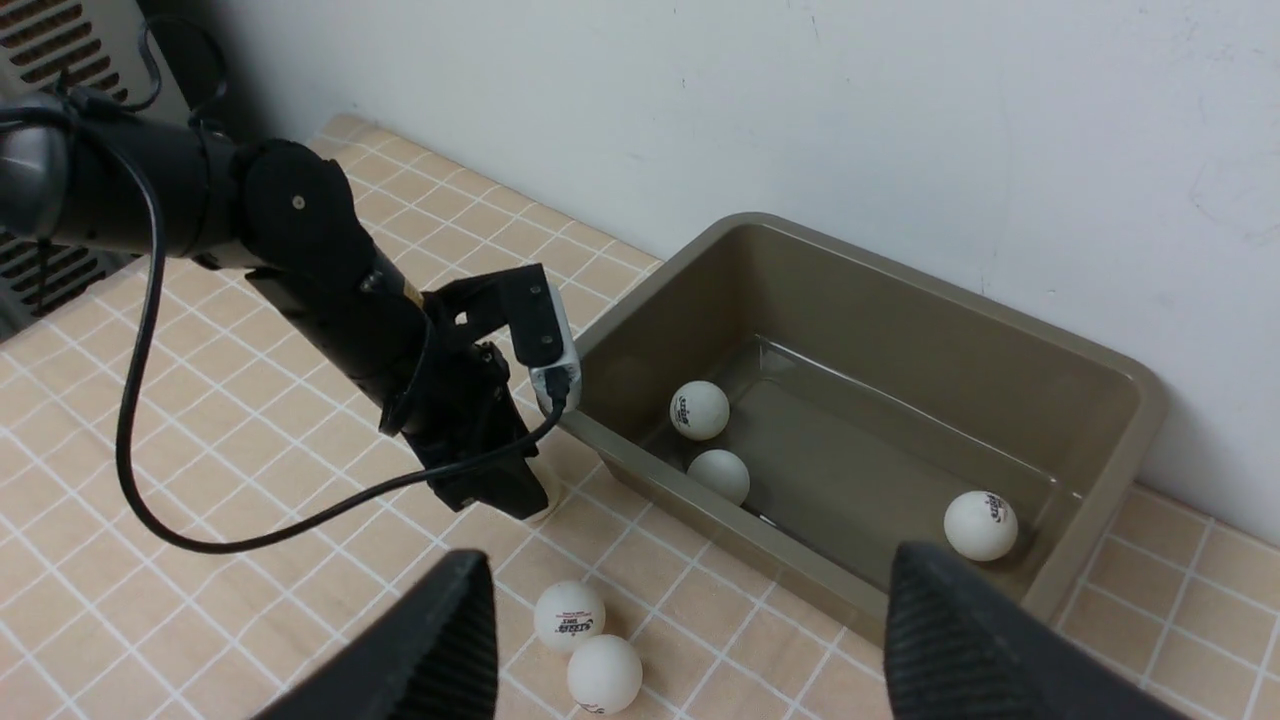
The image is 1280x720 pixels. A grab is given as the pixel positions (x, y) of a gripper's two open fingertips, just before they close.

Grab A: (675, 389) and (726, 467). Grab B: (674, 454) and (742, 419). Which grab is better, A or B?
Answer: B

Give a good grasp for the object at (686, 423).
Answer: [[664, 447], [735, 405]]

